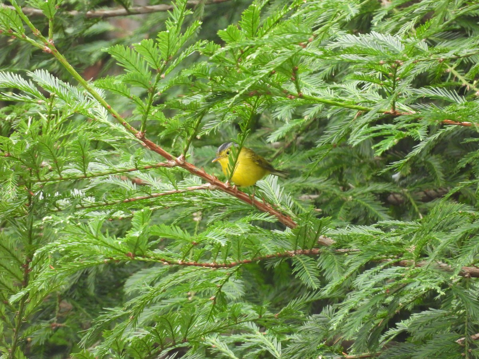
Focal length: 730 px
[request] I need to know which of the yellow bird located at [246, 165] and the point at [206, 71] is farther from the camera.
[reply] the yellow bird located at [246, 165]
[request] Taking depth into account, what's the distance between the yellow bird located at [246, 165] and the point at [451, 158] (m)?
[reply] 0.282 m
[request] What's the camera depth reading for the point at [218, 8] (m)?
[reply] 1.167 m
[request] If I drew a straight line from the point at [0, 282] to the point at [218, 8], how long would it be (m)?
[reply] 0.597 m
[request] What depth does the camera see the point at [0, 282] at (m)?
[reply] 0.766 m
[request] Can you tell how far the point at [451, 158] is from the camera (m)?
[reply] 0.992 m
